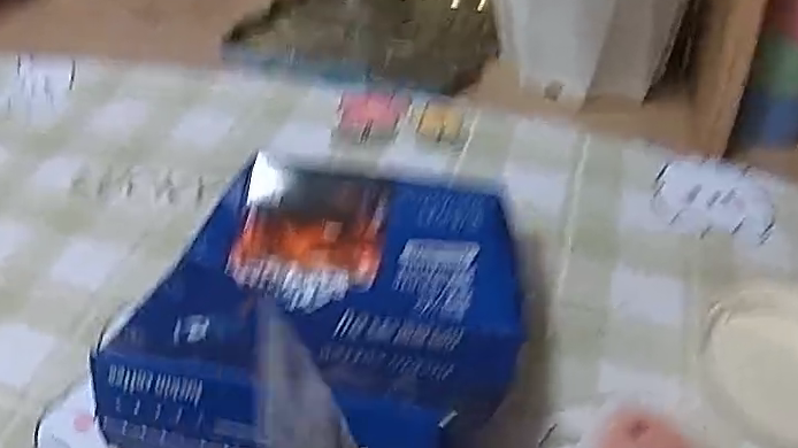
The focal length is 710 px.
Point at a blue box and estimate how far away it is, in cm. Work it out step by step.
Pixel: (391, 279)
Edges: (145, 300), (519, 355)
Size in pixels = √((519 − 145)² + (355 − 300)²) = 378 px
Real size ≈ 14.7 cm
Depth = focal length × real size / size in pixels = 710 × 14.7 / 378 = 27.6 cm
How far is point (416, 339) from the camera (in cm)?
25.7
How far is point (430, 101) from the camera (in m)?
0.422
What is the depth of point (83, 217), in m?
0.366
